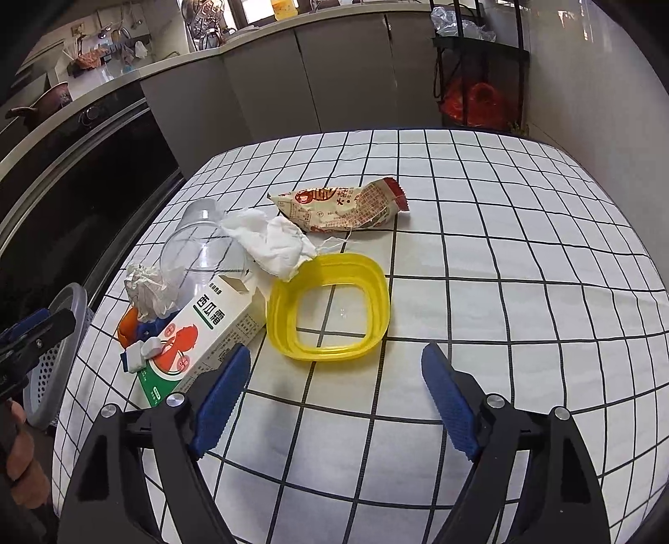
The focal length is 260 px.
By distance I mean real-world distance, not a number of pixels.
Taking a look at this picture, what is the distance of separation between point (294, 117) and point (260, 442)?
3.965ft

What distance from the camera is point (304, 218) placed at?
0.215 metres

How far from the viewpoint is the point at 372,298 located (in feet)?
0.552

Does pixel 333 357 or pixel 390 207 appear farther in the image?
pixel 390 207

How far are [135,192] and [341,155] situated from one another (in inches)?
24.92

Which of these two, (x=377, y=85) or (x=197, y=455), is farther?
(x=377, y=85)

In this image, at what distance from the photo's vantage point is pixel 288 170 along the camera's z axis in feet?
1.054

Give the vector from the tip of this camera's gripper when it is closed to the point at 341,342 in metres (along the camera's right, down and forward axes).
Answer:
(0.003, -0.002, 0.025)

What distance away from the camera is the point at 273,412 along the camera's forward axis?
133 millimetres

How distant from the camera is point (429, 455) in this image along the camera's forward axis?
0.104 meters

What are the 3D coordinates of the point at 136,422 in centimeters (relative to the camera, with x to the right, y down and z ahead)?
(-6.8, 4.6, 5.9)

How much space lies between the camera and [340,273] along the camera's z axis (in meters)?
0.180

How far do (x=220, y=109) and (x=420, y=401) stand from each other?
119.5 centimetres

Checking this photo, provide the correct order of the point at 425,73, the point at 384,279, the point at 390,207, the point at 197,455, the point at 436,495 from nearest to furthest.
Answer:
the point at 197,455 < the point at 436,495 < the point at 384,279 < the point at 390,207 < the point at 425,73

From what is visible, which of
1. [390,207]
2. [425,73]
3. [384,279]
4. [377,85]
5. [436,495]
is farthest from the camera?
[377,85]

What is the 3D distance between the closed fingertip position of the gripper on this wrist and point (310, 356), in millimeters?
20

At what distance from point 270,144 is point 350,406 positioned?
416mm

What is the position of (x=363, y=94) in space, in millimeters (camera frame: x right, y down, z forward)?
(115, -783, 836)

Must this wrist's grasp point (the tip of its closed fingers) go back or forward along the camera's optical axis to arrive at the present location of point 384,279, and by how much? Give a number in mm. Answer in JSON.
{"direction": "forward", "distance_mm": 27}

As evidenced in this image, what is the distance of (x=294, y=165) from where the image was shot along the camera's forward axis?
32.3cm

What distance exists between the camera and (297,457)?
0.115 metres

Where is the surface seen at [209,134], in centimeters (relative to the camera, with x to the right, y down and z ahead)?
(-49.6, -59.5, 79.9)

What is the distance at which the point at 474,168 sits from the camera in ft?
0.820

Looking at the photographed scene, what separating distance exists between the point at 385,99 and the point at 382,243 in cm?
98.1

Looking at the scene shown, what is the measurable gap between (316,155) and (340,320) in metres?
0.264

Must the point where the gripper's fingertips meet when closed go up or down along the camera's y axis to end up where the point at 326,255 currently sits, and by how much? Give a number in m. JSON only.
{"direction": "up", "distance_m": 0.057}

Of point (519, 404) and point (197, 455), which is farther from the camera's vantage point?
point (519, 404)
